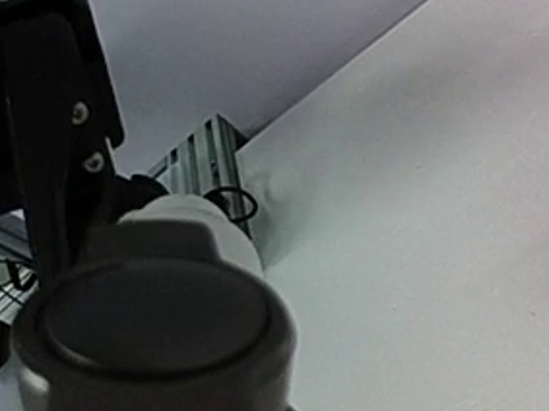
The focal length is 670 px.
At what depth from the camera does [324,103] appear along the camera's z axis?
677 millimetres

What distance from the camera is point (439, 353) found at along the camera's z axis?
0.45 meters

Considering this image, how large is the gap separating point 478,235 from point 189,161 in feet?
1.23

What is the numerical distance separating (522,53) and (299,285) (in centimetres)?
27.5

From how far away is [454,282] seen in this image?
47.2 cm

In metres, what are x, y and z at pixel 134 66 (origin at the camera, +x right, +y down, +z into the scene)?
(-0.143, -0.145, 0.673)

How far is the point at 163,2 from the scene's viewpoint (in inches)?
24.69

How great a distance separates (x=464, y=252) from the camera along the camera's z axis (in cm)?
47.8

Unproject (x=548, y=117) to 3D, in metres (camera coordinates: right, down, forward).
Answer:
(0.210, -0.067, 0.481)

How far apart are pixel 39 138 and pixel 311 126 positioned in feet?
1.72

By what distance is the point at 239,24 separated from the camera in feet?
2.15

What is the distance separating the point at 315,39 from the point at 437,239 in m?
0.28

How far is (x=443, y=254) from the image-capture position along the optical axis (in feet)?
1.61

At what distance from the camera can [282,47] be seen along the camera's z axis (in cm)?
68.4

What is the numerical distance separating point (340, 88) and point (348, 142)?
76 mm

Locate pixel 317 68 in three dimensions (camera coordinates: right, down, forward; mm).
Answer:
(47, -146, 707)

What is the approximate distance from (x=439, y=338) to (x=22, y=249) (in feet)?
1.86

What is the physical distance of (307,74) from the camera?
2.329 ft
